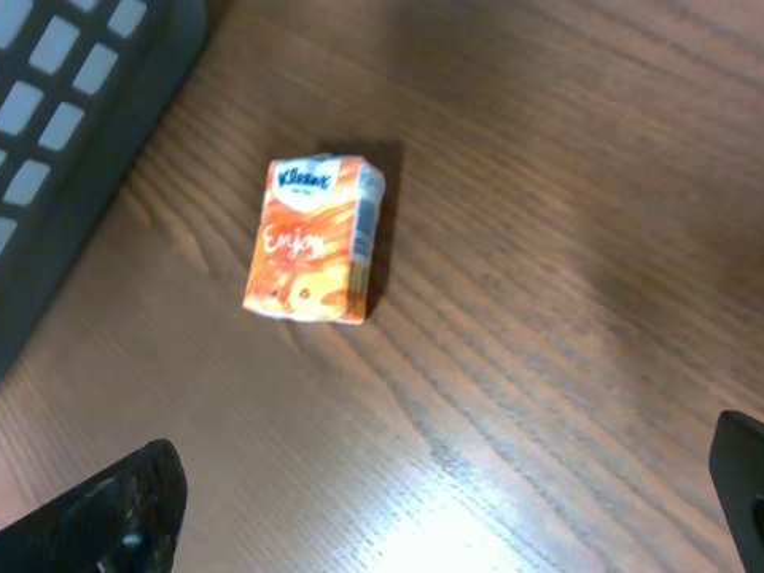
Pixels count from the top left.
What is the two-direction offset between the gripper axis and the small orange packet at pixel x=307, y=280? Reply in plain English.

You'd move 56 mm to the left and 22 mm down.

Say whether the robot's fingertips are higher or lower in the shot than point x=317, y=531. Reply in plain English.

The robot's fingertips are higher in the shot.

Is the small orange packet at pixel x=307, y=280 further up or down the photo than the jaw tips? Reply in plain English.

In the photo, the small orange packet at pixel x=307, y=280 appears further up.

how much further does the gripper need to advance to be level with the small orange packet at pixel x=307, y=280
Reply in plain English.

About 135 mm, forward only.

